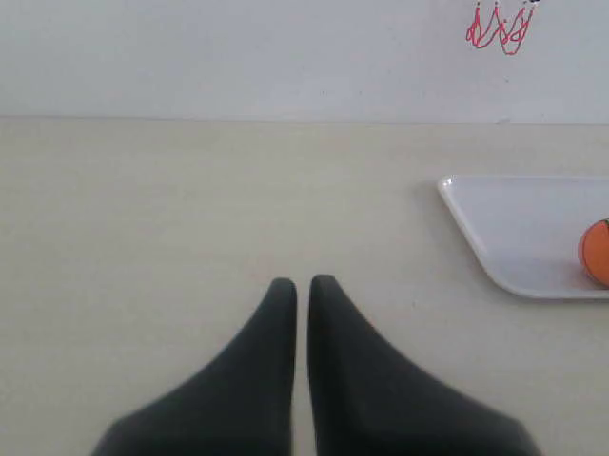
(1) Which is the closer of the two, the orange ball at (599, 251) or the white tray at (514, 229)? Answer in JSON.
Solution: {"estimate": "orange ball"}
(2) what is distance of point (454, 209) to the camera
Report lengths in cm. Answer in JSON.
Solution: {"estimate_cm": 48.8}
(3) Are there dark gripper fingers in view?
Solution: Yes, two dark gripper fingers are in view.
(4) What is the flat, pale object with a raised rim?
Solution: It looks like a shallow tray.
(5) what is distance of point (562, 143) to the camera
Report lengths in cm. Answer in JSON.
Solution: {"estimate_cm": 66.7}
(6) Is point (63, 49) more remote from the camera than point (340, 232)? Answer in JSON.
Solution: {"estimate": true}
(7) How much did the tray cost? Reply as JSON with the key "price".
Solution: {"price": "can't tell from the photo"}
